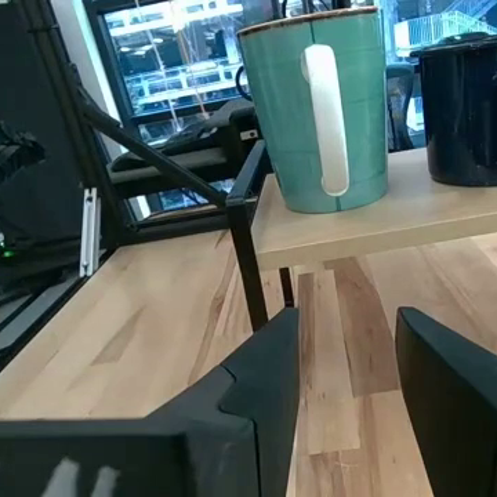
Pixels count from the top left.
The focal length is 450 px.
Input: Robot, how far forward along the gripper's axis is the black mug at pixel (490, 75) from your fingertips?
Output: Something like 182mm.
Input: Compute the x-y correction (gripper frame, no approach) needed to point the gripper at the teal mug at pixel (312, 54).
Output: Aligning the claw with the teal mug at pixel (312, 54) in the tool frame takes 10mm left and 70mm up.
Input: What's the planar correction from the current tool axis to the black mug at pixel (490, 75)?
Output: The alignment correction needed for the black mug at pixel (490, 75) in the gripper's frame is 93mm right and 60mm up.
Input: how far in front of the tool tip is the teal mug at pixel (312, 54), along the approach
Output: Around 164mm forward.
